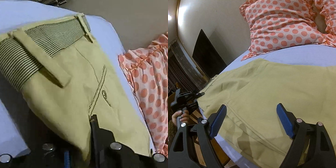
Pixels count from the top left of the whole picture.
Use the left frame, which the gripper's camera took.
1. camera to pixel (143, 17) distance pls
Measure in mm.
533 mm
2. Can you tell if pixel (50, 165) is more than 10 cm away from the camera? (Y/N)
N
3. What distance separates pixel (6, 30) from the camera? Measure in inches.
3.7 in
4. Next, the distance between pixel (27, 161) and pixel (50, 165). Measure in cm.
1.2 cm
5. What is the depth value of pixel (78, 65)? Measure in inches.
5.4 in
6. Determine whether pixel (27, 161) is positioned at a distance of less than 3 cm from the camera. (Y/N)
N
